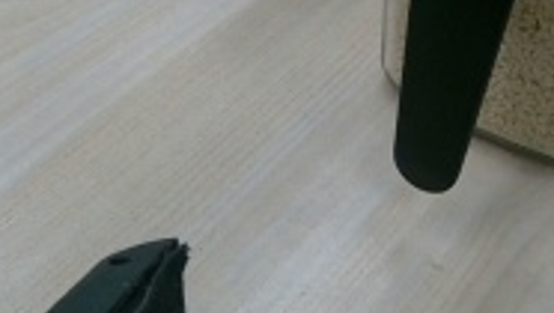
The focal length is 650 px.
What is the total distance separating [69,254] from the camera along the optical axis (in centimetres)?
16.2

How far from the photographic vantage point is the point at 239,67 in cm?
19.8

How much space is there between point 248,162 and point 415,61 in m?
0.065

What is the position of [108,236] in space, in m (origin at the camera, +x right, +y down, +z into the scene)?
(-0.041, 0.020, 0.164)

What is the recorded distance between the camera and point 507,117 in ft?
0.522

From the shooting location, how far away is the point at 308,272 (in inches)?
5.99

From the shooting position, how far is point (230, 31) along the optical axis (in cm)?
20.9

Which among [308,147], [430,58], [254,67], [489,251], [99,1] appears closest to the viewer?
[430,58]

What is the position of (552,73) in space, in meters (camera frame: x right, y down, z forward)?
(0.063, -0.019, 0.143)

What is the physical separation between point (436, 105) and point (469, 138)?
0.42 inches

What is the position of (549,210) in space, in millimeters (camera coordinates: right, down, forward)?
(69, 13, 156)

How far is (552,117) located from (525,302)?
45 millimetres

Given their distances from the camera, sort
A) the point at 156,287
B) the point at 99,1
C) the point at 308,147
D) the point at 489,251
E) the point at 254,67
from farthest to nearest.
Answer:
1. the point at 99,1
2. the point at 254,67
3. the point at 308,147
4. the point at 489,251
5. the point at 156,287

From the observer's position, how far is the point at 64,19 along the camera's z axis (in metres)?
0.218

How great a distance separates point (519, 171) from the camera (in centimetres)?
16.5

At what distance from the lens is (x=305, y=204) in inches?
6.49

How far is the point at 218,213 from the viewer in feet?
0.543

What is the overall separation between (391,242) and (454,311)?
0.91 inches

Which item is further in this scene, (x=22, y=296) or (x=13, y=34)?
(x=13, y=34)

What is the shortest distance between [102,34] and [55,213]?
2.61 inches

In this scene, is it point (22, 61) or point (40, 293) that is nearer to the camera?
point (40, 293)

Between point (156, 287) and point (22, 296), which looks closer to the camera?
point (156, 287)
